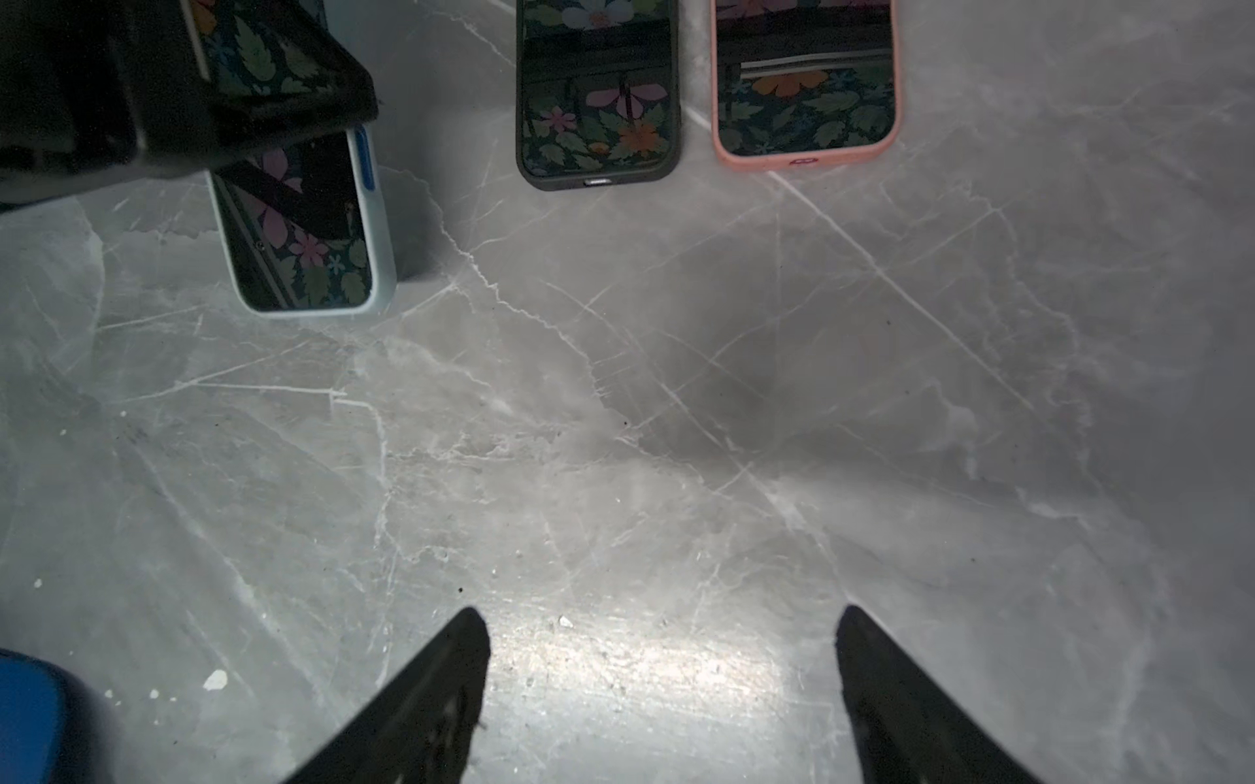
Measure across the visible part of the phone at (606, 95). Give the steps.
Real size: about 7.4 cm
Opposite edges: (517, 95), (678, 95)
Apparent size = 678 - 517 = 161 px
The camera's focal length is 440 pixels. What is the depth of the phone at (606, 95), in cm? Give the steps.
Depth = focal length * real size / apparent size = 440 * 7.4 / 161 = 20.2 cm
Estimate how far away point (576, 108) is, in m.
0.195
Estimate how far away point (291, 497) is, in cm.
21.4
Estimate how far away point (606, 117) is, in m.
0.192
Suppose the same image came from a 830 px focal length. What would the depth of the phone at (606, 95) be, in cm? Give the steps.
Depth = focal length * real size / apparent size = 830 * 7.4 / 161 = 38.1 cm
